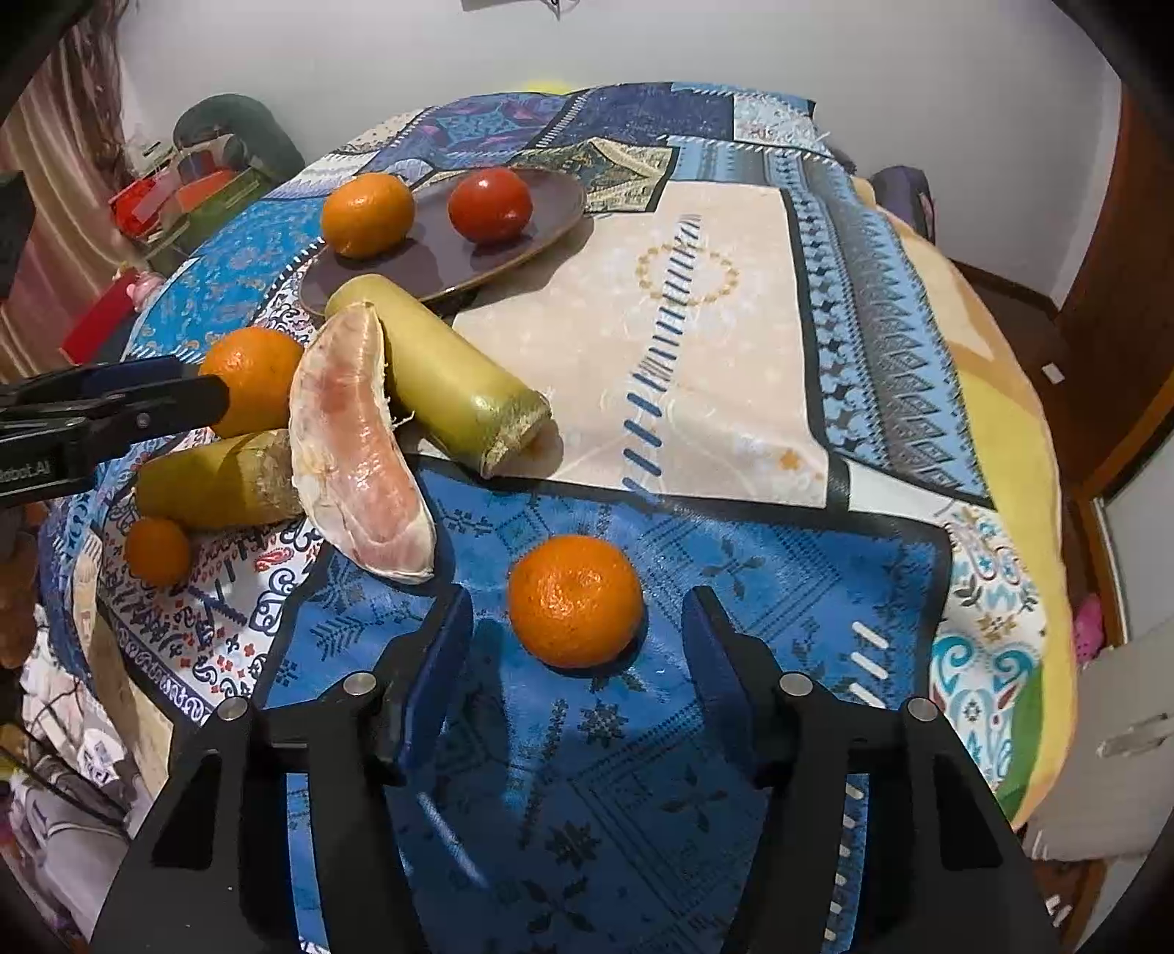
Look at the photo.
Operator: Is the small round mandarin located at (x=577, y=600)'s center x pixel coordinate greater than the soft pink pomelo wedge's?
(1) yes (2) no
Robot: 1
Operator: Going straight to the small round mandarin located at (x=577, y=600) from the soft pink pomelo wedge, does the wrist move toward the image's left or right side?
(1) left (2) right
Robot: 2
Operator: A horizontal line sweeps up the photo from the bottom edge. Which of the small round mandarin located at (x=577, y=600) or the soft pink pomelo wedge does it touch first?
(1) the small round mandarin (2) the soft pink pomelo wedge
Robot: 1
